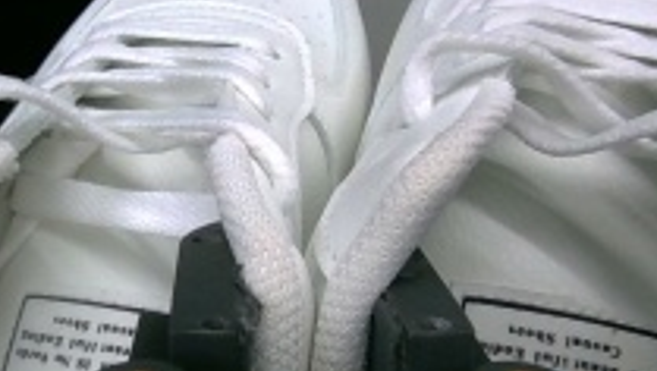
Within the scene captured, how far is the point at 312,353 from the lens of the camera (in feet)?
0.307

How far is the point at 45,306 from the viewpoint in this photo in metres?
0.142

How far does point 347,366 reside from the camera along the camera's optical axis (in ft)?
0.301

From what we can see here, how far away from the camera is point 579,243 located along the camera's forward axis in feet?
0.497

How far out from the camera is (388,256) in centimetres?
9.4

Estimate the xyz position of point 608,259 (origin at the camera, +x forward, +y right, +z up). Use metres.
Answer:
(0.148, 0.057, -0.015)

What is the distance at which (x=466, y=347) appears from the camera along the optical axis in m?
0.081

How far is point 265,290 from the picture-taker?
0.092 meters

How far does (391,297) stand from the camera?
90 millimetres

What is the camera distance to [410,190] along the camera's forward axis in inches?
3.79
